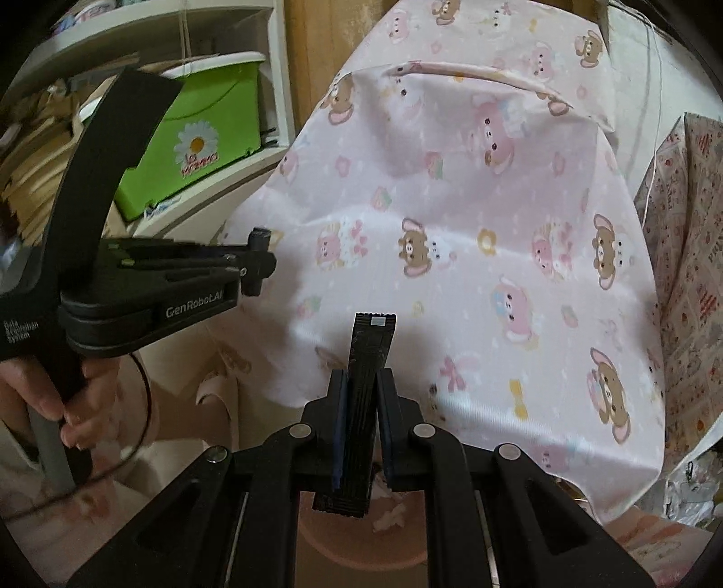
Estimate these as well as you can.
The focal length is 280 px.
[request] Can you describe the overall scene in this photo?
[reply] A cluttered indoor space is seen from a black gripper, with a large pale pink cartoon-print cloth draped in the middle. On the left, a person's hand holds another black gripper device, with shelves and a green container behind it. Another patterned covering hangs on the right.
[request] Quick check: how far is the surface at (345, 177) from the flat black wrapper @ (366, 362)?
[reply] ~267 mm
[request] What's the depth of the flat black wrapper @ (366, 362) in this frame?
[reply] ~128 mm
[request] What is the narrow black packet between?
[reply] The narrow black packet is between the two jaws of the gripper at the bottom.
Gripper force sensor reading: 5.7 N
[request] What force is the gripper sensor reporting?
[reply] The gripper sensor is reporting a force of 5.7 N.
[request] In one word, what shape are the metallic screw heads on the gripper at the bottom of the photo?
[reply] Round
